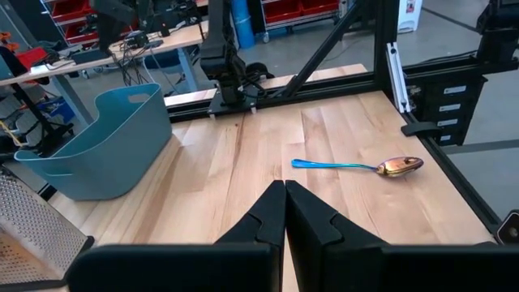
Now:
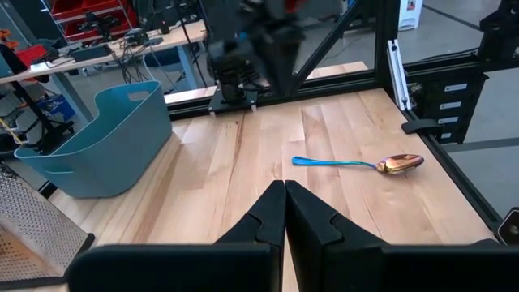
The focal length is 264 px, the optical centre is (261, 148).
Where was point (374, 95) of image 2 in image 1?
[373, 97]
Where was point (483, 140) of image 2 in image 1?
[483, 142]
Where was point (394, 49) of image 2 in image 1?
[393, 51]
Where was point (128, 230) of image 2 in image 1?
[128, 233]
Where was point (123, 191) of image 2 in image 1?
[123, 194]
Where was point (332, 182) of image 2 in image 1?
[331, 184]
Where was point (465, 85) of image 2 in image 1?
[464, 87]
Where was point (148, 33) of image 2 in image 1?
[148, 36]
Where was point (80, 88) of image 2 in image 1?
[80, 91]
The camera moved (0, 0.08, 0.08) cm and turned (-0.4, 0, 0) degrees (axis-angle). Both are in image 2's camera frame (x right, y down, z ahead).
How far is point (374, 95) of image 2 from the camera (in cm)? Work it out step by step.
In image 1: (373, 97)
Lens distortion: small
With the camera's turn undone = (373, 97) rotated by (0.4, 0, 0) degrees = (373, 95)
Shift in x = 373 - 374 = -1 px, too small to triangulate
Depth by eye ≈ 60.2 cm
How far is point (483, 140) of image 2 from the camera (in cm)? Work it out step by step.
In image 1: (483, 142)
Lens distortion: small
With the camera's turn undone = (483, 142) rotated by (0.4, 0, 0) degrees = (483, 140)
Shift in x = 483 - 483 = 0 px, too small to triangulate
Depth by eye ≈ 157.6 cm
